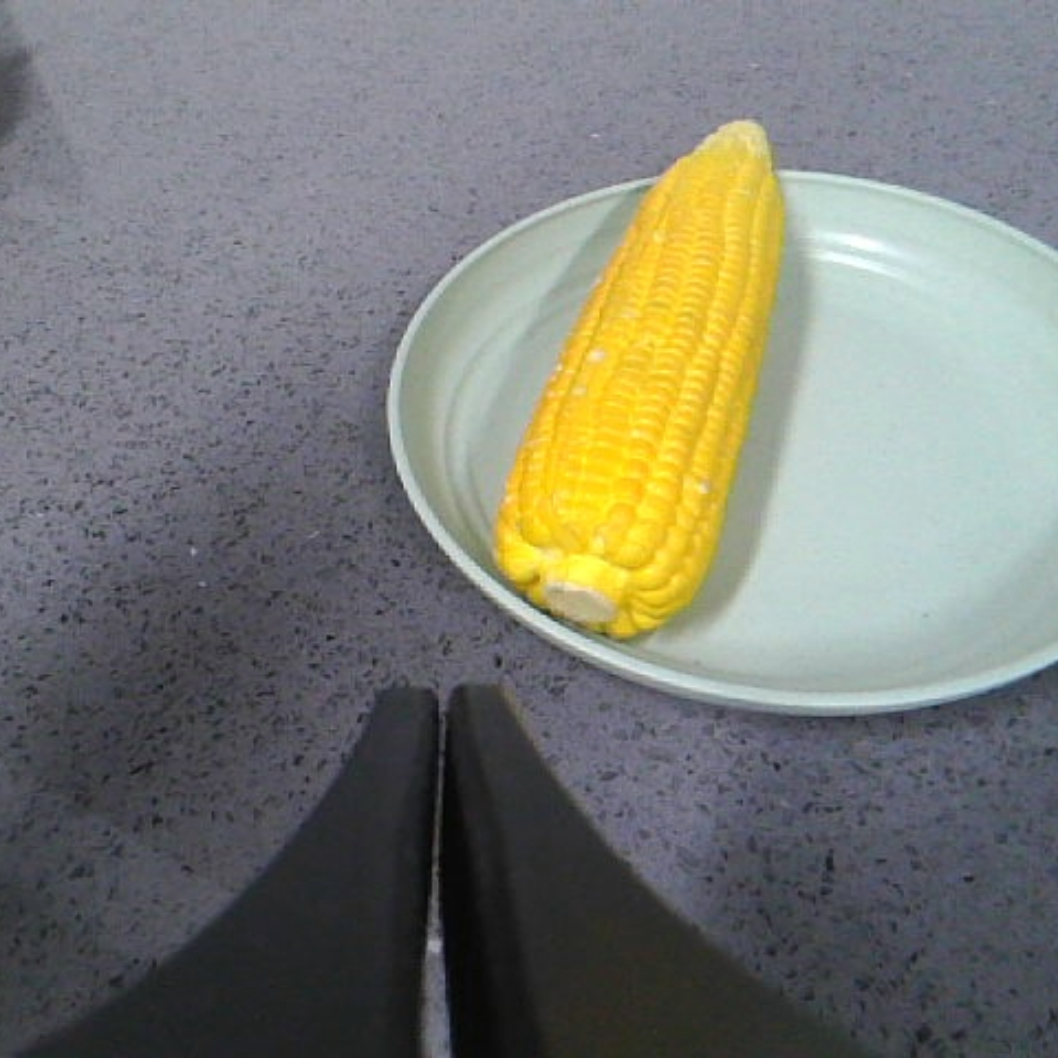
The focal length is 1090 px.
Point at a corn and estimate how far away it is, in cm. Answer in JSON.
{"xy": [609, 523], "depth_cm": 24.0}
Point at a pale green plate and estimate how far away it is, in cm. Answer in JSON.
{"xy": [937, 530], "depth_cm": 27.7}
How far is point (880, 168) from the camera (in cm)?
38.7
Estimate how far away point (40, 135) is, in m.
0.437
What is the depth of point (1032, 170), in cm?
38.2
